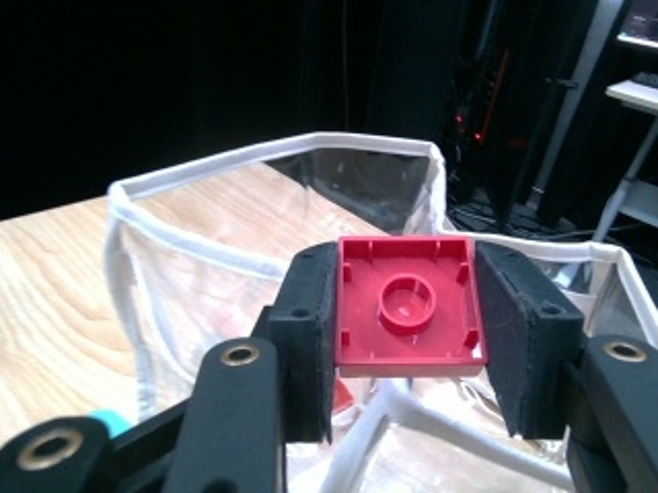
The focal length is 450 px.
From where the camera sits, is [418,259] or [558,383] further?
[418,259]

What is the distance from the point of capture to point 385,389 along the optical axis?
13.3 cm

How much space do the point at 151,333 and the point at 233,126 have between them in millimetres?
1344

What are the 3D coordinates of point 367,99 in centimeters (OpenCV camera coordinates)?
(14.6, -55.5, 168.2)

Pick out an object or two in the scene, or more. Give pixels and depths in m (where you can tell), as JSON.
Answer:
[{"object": "square red building brick", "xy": [408, 302], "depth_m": 0.101}, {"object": "clear plastic bag", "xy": [243, 237]}]

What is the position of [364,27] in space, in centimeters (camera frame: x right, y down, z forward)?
(12.6, -75.5, 153.3)

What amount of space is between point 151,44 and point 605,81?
1.615 meters

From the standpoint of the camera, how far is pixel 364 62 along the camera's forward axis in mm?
1604

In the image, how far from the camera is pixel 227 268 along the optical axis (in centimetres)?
19.4

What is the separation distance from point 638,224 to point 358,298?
2.183m

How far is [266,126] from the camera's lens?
1618 millimetres

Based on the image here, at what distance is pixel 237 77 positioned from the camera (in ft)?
4.780

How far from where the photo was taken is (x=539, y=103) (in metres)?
1.492

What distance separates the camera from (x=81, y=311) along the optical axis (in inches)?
17.17

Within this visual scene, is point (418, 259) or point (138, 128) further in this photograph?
point (138, 128)

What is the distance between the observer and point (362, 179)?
32.8 cm

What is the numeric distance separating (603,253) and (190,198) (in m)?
0.225

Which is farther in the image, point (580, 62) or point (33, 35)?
point (580, 62)
